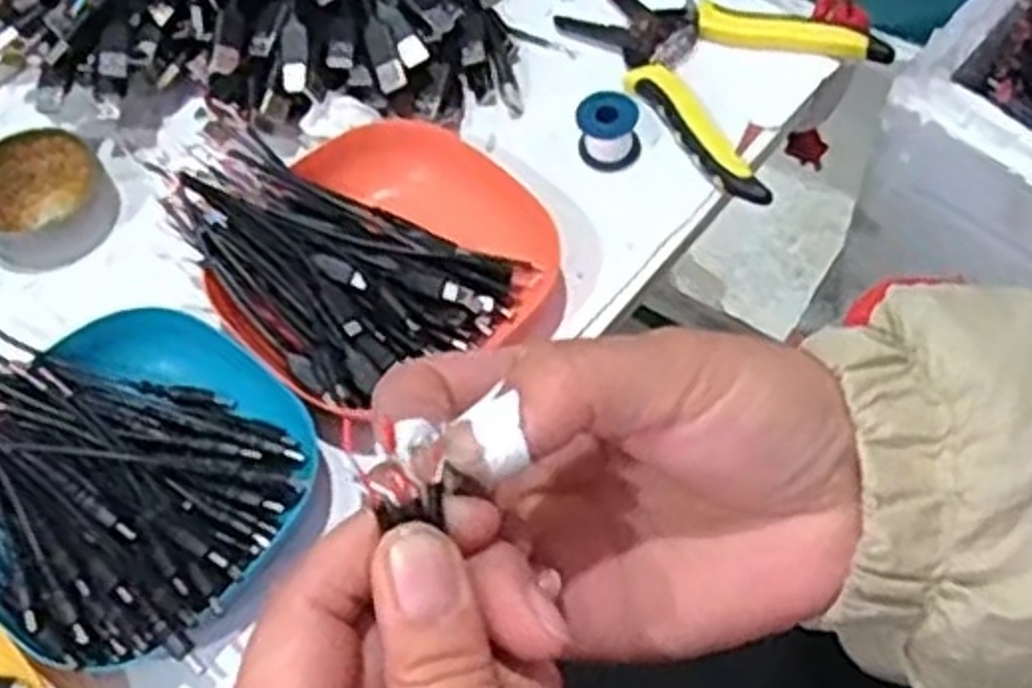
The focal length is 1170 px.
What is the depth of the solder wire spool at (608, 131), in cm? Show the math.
Edges: (608, 90), (608, 172)
True span ≈ 4.0 cm
Apparent span = 172 − 90 = 82 px
Depth = focal length × true span / apparent span = 1170 × 4.0 / 82 = 57.1 cm
